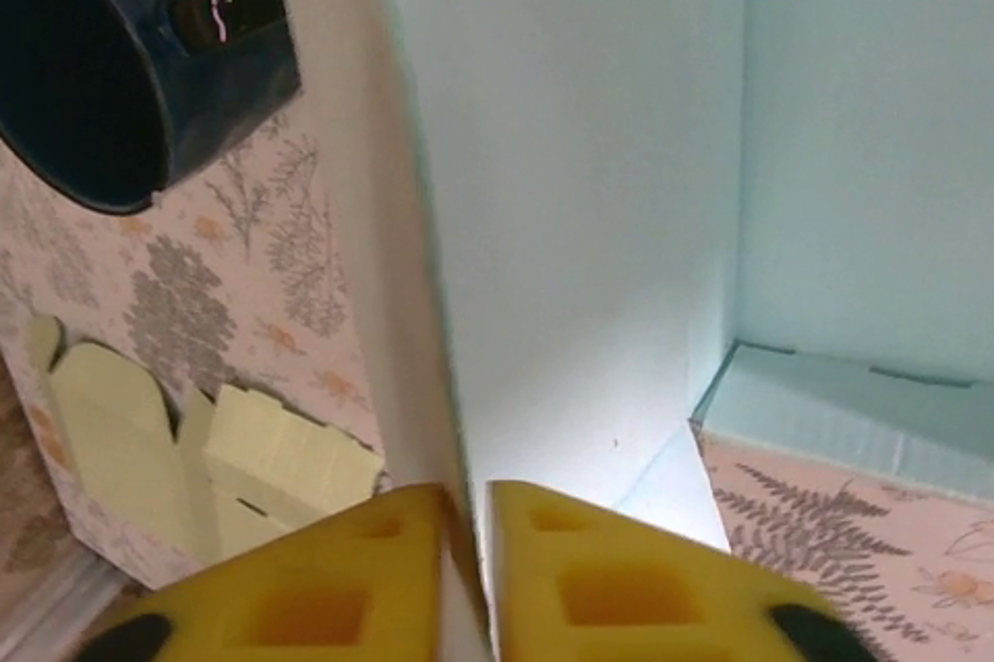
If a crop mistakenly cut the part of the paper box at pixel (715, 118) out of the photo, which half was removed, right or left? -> Right.
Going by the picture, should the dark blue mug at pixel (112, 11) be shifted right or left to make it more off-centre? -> Left.
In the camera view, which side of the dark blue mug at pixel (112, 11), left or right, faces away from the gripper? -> Left.
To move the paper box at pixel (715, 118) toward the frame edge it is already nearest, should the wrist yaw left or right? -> Left.
